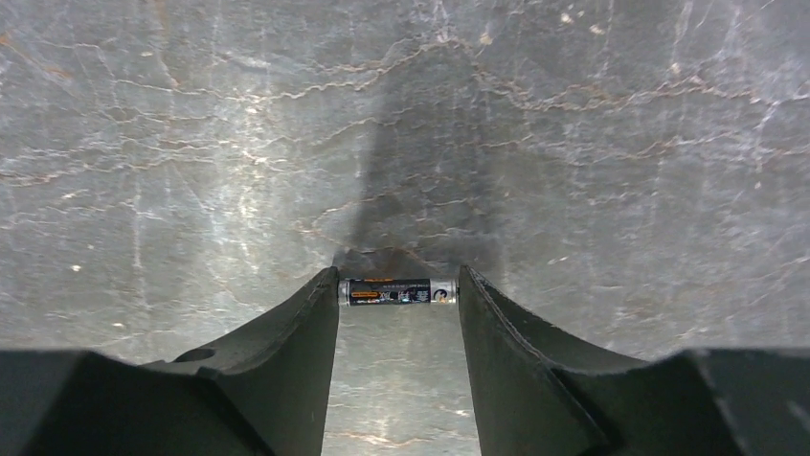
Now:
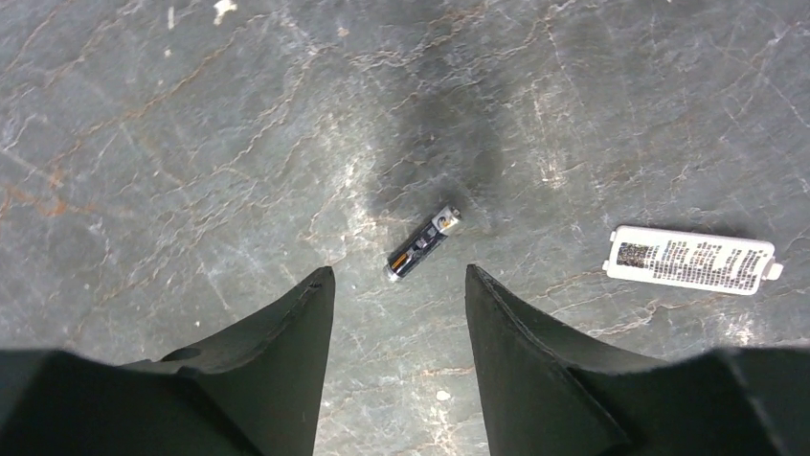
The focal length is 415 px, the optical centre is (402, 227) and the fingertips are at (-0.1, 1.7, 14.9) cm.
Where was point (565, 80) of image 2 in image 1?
[649, 206]
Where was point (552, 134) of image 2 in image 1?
[611, 248]
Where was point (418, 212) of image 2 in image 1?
[447, 260]
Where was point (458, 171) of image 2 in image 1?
[510, 239]
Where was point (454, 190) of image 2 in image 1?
[496, 256]
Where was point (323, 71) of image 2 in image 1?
[440, 64]
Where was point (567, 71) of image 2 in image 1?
[655, 199]
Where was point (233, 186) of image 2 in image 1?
[247, 126]
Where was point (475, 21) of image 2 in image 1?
[610, 109]
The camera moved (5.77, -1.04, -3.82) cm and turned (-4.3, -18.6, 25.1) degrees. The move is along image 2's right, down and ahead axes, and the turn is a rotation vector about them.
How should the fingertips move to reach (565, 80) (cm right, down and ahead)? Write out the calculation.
In image 1: (649, 206)
Lens distortion: small
Without the rotation = (649, 206) rotated by (4.3, 18.6, -25.1) degrees = (832, -8)
Disparity in x = 832 - 565 = 267 px
Pixels from centre = 832 - 402 = 430 px
Depth = (focal length * move right - pixels from centre * move ahead) / disparity = (415 * 5.77 - 430 * (-3.82)) / 267 = (2394.55 - (-1642.6)) / 267 = 4037.15 / 267 = 15.1 cm
Right of the camera = (x - centre x) * depth / focal length = (565 - 402) * 15.1 / 415 = 5.9 cm
Down from the camera = (y - centre y) * depth / focal length = (80 - 227) * 15.1 / 415 = -5.3 cm
From the fingertips = (right, down, depth) - fingertips = (5.9, -5.3, 15.1) - (-0.1, 1.7, 14.9) = (6.0, -7.0, 0.2) cm
Between the fingers? no
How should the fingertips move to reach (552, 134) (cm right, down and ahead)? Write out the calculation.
In image 1: (611, 248)
Lens distortion: small
Without the rotation = (611, 248) rotated by (4.3, 18.6, -25.1) degrees = (797, 69)
Disparity in x = 797 - 552 = 245 px
Pixels from centre = 797 - 402 = 395 px
Depth = (focal length * move right - pixels from centre * move ahead) / disparity = (415 * 5.77 - 395 * (-3.82)) / 245 = (2394.55 - (-1508.9)) / 245 = 3903.45 / 245 = 15.9 cm
Right of the camera = (x - centre x) * depth / focal length = (552 - 402) * 15.9 / 415 = 5.7 cm
Down from the camera = (y - centre y) * depth / focal length = (134 - 227) * 15.9 / 415 = -3.6 cm
From the fingertips = (right, down, depth) - fingertips = (5.7, -3.6, 15.9) - (-0.1, 1.7, 14.9) = (5.8, -5.3, 1.0) cm
Between the fingers? no
